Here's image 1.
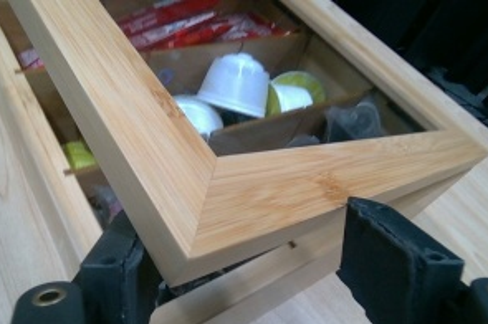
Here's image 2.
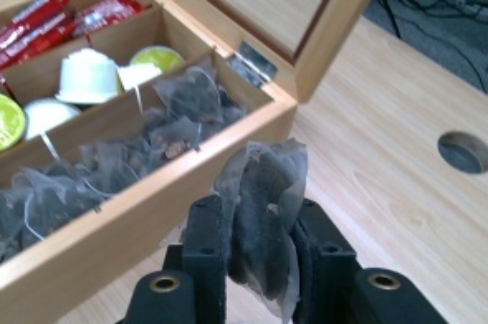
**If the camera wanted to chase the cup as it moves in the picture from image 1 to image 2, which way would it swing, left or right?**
left

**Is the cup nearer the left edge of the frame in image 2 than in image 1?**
yes

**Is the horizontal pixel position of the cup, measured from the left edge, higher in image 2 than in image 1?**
no

